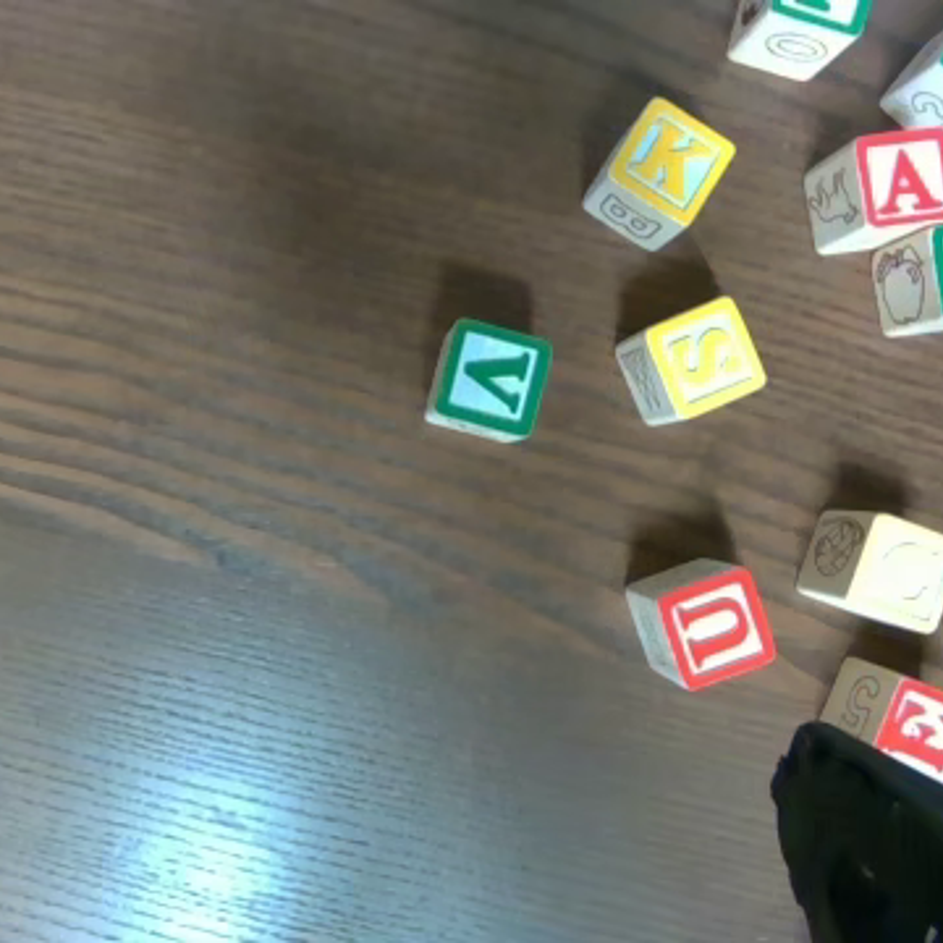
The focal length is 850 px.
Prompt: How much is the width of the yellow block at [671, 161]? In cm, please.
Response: Approximately 3.0 centimeters

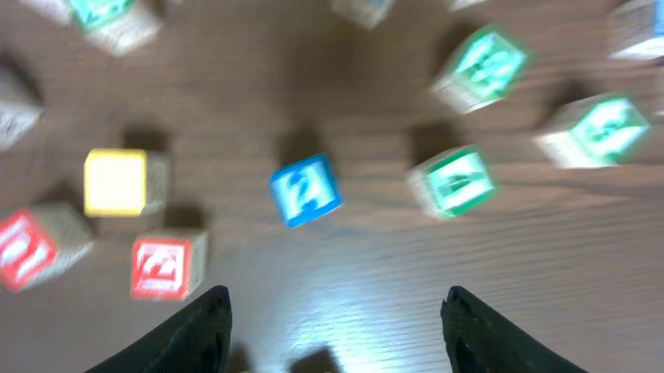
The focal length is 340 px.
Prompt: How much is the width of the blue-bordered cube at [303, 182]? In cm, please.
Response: Approximately 3.4 centimeters

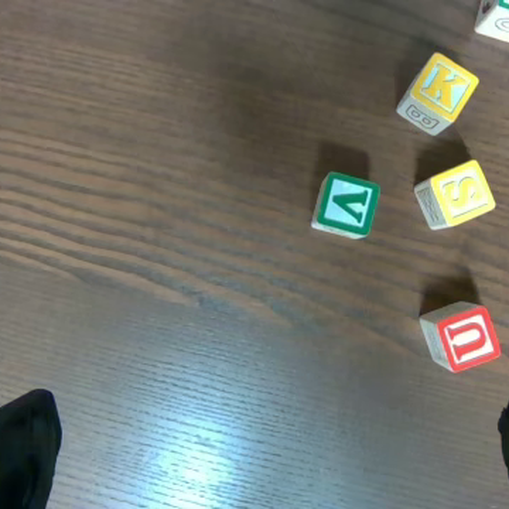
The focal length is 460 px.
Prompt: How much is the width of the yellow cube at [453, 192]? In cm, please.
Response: Approximately 3.9 centimeters

